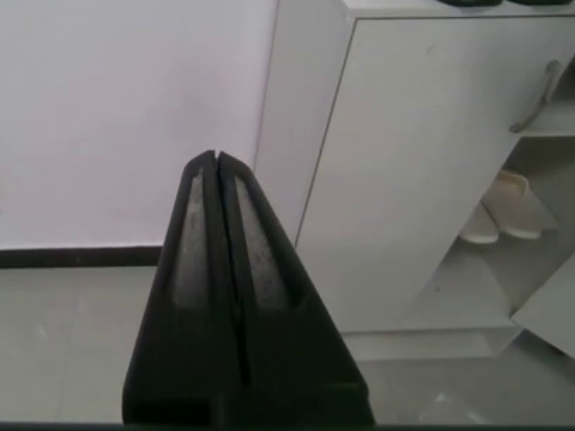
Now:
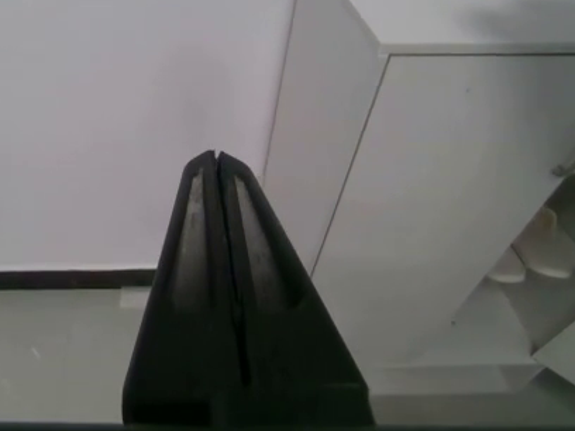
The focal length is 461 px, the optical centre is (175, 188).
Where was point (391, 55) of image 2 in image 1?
[357, 19]
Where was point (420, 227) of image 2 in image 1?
[396, 183]
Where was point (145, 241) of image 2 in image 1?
[145, 221]
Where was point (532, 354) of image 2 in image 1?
[510, 315]
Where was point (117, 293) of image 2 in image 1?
[121, 271]
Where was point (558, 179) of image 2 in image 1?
[516, 136]
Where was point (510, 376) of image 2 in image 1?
[492, 339]
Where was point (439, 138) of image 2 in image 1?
[406, 96]
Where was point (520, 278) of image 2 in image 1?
[494, 239]
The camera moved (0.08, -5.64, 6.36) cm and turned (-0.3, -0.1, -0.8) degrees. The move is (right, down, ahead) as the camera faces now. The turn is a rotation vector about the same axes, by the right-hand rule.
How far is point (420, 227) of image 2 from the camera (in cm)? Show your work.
Same point in image 1: (396, 183)
Lens distortion: small
With the camera's turn undone = (396, 183) rotated by (0.3, 0.1, 0.8) degrees = (397, 184)
Disparity in y = 184 - 227 = -43 px
Pixels from centre = 184 - 188 = -4 px
Depth = (focal length * move down - pixels from centre * move ahead) / disparity = (461 * (-5.64) - (-4) * 6.36) / (-43) = (-2600.04 - (-25.44)) / (-43) = -2574.6 / (-43) = 59.9 cm
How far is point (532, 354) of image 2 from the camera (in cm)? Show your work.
Same point in image 1: (510, 315)
Lens distortion: too large to triangulate
Depth: about 91.9 cm
